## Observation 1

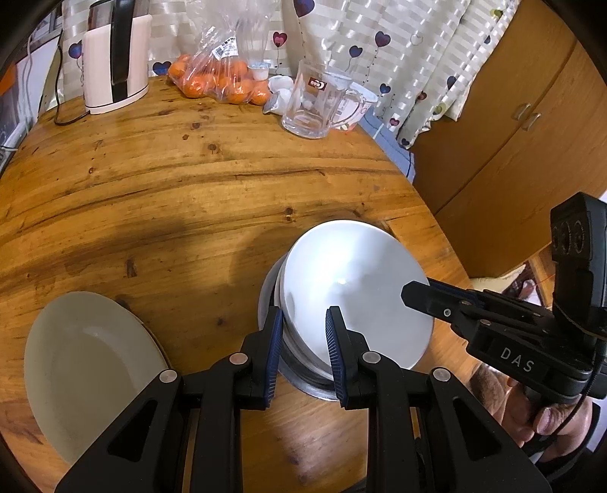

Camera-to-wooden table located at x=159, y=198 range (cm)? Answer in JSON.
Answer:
{"answer_cm": 20.9}
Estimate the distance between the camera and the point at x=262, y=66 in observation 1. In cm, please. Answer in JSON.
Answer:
{"answer_cm": 32.2}
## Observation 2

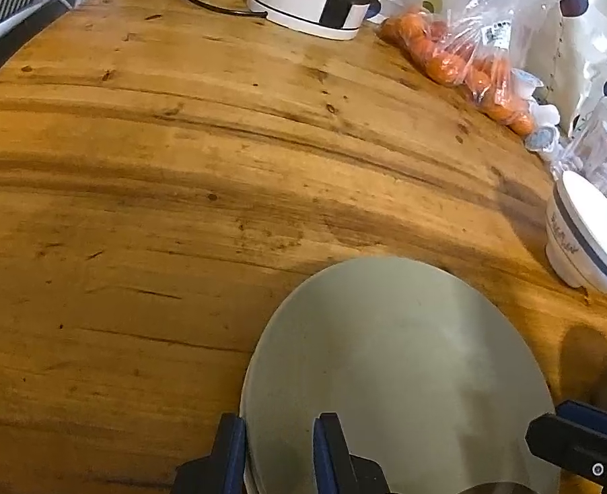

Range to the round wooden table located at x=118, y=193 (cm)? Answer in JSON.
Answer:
{"answer_cm": 20.0}
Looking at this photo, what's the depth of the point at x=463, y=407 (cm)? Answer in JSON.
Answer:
{"answer_cm": 16.3}
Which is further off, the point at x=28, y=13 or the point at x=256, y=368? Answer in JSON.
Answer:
{"answer": "point at x=28, y=13"}
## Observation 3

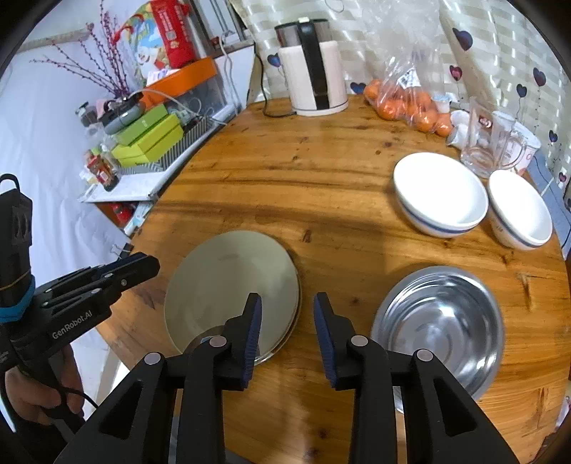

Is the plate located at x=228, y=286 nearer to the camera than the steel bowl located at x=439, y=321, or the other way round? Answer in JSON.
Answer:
{"answer": "steel bowl"}
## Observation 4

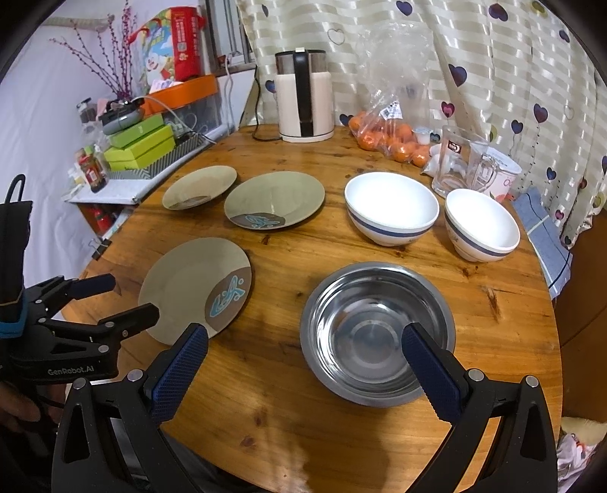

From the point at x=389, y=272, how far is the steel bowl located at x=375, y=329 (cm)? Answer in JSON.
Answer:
{"answer_cm": 5.5}
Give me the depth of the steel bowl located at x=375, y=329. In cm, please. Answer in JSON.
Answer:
{"answer_cm": 20.2}
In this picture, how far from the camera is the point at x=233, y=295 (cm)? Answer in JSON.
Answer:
{"answer_cm": 23.4}
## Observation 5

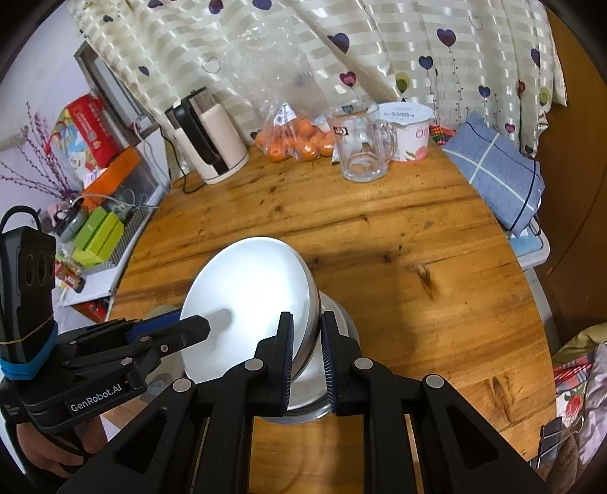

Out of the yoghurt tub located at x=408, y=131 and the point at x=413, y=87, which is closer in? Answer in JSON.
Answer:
{"answer": "yoghurt tub located at x=408, y=131"}
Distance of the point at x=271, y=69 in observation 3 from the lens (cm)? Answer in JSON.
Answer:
{"answer_cm": 49.0}
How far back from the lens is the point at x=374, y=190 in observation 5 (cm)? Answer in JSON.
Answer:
{"answer_cm": 33.9}
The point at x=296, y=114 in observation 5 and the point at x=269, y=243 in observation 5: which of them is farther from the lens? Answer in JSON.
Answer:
{"answer": "point at x=296, y=114 in observation 5"}
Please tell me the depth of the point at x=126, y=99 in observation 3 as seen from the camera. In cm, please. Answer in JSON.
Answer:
{"answer_cm": 40.0}
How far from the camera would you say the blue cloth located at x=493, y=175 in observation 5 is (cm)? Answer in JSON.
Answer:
{"answer_cm": 44.2}
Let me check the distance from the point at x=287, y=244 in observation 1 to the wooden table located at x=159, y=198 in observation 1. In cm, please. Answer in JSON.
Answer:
{"answer_cm": 14.7}
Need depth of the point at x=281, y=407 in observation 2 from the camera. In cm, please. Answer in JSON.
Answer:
{"answer_cm": 12.8}
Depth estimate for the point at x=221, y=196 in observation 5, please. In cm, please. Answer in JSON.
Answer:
{"answer_cm": 49.2}
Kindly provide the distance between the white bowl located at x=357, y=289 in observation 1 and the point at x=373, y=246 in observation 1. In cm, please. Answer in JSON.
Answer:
{"answer_cm": 3.4}
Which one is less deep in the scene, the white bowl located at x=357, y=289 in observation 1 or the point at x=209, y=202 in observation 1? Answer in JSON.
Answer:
{"answer": "white bowl located at x=357, y=289 in observation 1"}
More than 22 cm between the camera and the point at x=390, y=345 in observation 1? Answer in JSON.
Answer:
{"answer": false}
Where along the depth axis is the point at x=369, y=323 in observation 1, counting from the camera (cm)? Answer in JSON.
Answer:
{"answer_cm": 16.2}
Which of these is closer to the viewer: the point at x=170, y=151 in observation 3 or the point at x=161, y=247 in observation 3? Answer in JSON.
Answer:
{"answer": "point at x=161, y=247 in observation 3"}
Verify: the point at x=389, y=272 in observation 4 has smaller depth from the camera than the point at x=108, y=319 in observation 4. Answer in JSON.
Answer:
{"answer": false}
